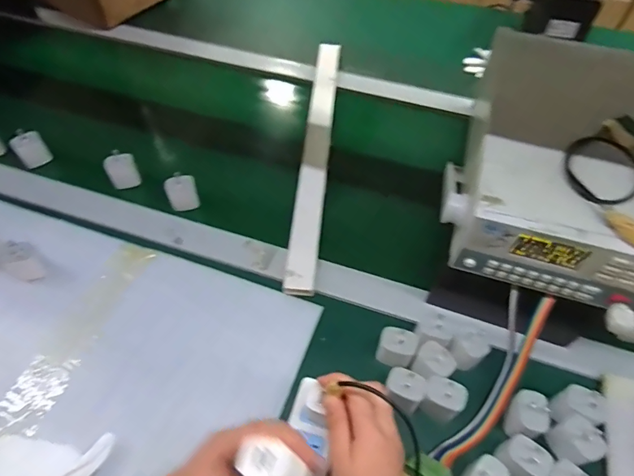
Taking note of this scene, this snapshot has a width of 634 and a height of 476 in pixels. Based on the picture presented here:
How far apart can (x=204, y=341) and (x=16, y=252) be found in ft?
0.86

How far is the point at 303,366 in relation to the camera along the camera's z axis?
0.51 m

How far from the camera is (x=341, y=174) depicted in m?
0.70

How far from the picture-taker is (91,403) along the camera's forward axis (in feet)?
1.55

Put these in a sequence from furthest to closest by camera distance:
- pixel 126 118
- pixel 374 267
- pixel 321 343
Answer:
pixel 126 118 > pixel 374 267 > pixel 321 343

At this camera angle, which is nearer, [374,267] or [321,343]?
[321,343]

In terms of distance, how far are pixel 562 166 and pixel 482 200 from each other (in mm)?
98

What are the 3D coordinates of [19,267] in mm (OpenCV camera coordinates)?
(-376, 37, 538)

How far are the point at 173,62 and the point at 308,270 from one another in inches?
24.53

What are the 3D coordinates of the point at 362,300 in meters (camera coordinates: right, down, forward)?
(0.060, 0.083, 0.564)

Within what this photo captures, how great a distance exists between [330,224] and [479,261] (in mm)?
312

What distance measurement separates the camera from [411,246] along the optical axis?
2.340 ft

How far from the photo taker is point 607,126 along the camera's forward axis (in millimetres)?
460

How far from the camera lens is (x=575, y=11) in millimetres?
817

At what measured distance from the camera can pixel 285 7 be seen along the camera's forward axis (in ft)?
3.61

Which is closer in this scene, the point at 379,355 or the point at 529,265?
the point at 529,265

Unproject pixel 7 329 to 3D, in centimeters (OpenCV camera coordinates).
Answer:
(-38.6, 11.4, 53.3)

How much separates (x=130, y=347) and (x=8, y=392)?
132 mm

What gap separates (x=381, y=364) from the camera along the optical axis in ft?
1.74

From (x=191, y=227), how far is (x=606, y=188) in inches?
20.54

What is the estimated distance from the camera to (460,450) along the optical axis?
0.46m

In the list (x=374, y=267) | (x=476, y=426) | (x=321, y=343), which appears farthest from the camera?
(x=374, y=267)

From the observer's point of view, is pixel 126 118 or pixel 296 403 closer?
pixel 296 403
